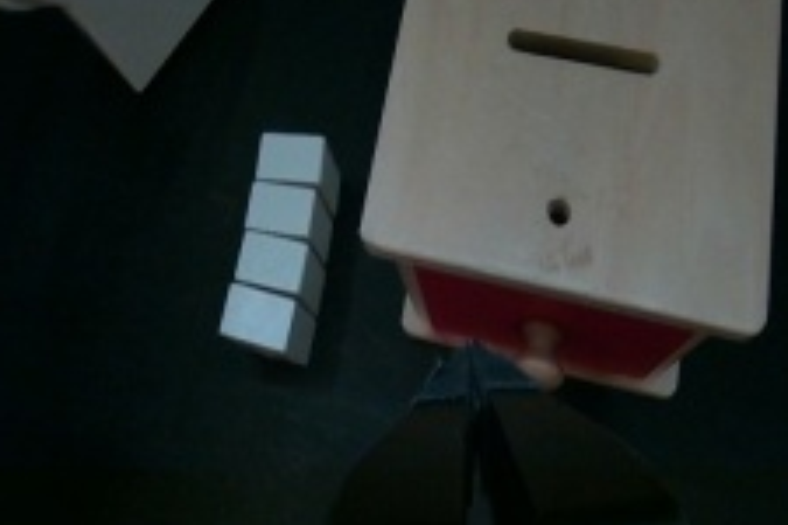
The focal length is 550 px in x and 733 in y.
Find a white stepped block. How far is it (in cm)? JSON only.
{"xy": [264, 260], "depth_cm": 29.6}
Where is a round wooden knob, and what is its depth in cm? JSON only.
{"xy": [541, 358], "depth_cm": 24.2}
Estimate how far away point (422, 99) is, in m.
0.22
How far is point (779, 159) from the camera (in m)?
0.32
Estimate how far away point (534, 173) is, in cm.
21.1
